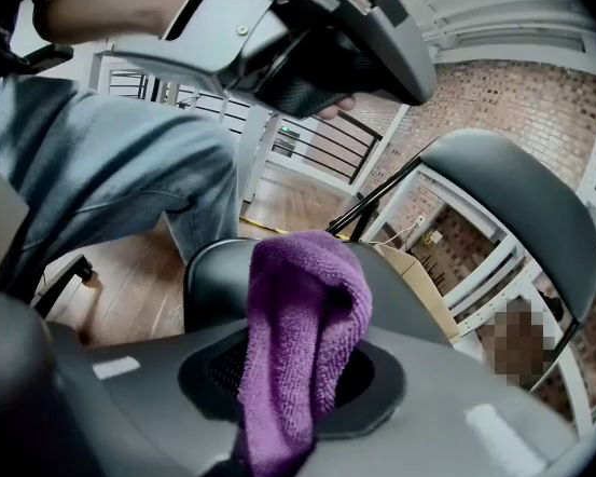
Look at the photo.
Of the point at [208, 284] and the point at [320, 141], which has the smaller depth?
point at [208, 284]
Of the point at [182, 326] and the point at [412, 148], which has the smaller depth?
point at [182, 326]
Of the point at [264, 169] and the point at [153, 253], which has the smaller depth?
point at [153, 253]
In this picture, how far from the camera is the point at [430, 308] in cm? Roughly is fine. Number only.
56
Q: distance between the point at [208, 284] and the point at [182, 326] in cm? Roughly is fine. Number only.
43
